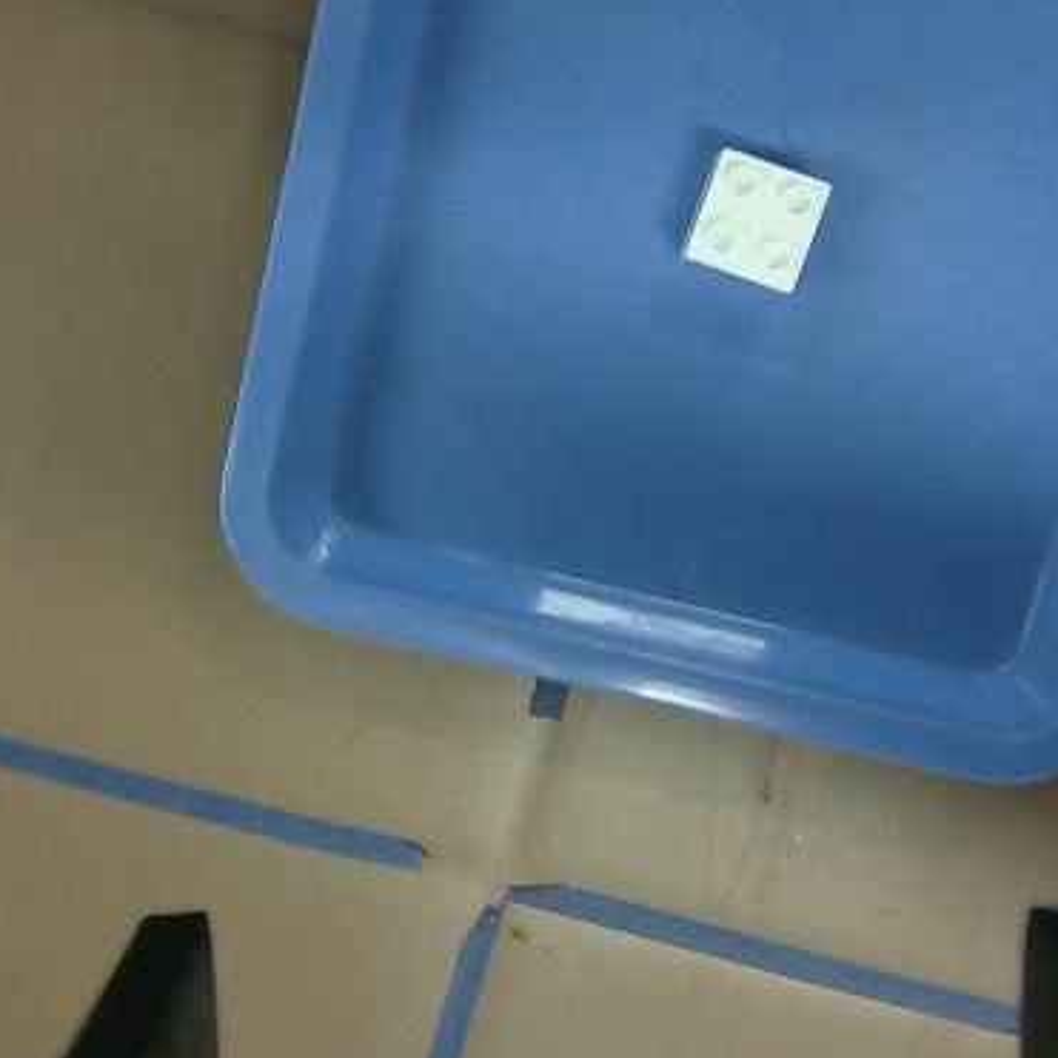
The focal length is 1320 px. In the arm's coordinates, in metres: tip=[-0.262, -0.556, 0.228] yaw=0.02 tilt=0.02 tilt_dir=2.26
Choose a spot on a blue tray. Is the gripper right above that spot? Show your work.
Blue tray: at (1030, 4)
Spot straight below the gripper: (577, 563)
Offset right in the image ≈ 0.131 m
Offset up in the image ≈ 0.161 m
Image right, in the arm's axes = (cos(yaw), sin(yaw)) = (cos(0.02), sin(0.02)) = (1.000, 0.020)
Image up, in the arm's axes = (-sin(yaw), cos(yaw)) = (-0.020, 1.000)
Move = offset right · image right + offset up · image up = 0.131 · (1.000, 0.020) + 0.161 · (-0.020, 1.000) = (0.128, 0.164) m
Goal = tip + move = (-0.262, -0.556) + (0.128, 0.164) = (-0.134, -0.392) m
Distance to move = √(0.128² + 0.164²) = 0.208 m
Lined up (within 0.02 m)? 0.208 ≥ 0.02, so no
